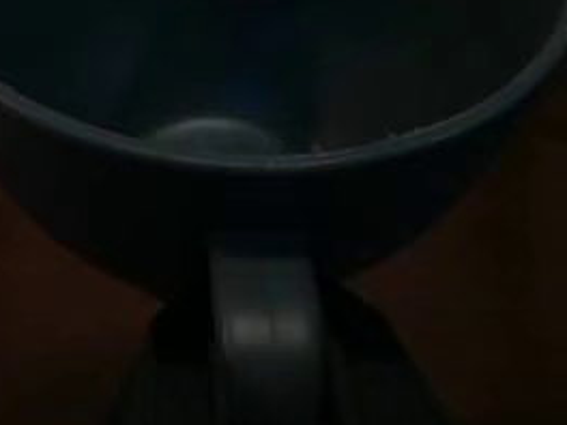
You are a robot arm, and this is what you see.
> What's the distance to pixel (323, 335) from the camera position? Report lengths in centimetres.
around 8.9 centimetres
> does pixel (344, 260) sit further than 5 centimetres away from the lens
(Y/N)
Y
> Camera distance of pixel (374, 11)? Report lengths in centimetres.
around 16.3 centimetres
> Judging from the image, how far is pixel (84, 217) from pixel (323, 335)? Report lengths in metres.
around 0.031 metres
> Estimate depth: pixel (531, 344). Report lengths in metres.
around 0.266 metres
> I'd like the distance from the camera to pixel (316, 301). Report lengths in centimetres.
around 9.1 centimetres
